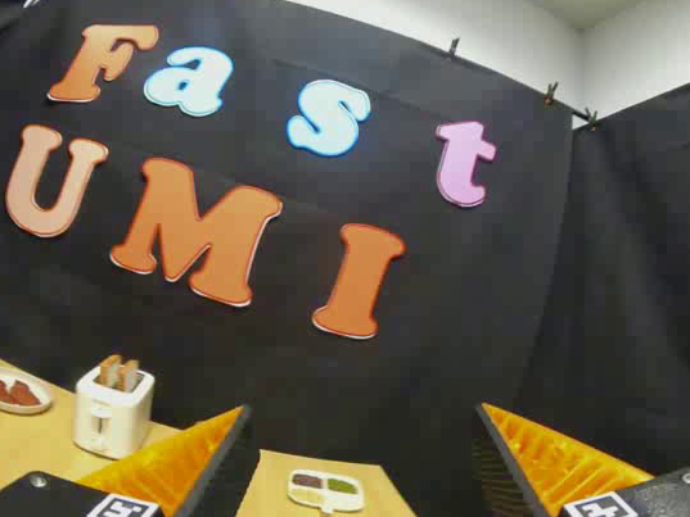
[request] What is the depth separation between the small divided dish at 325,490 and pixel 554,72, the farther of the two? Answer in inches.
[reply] roughly 30.0 inches
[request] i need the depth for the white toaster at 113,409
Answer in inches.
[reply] roughly 24.0 inches
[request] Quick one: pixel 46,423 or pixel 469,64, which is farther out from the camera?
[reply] pixel 469,64
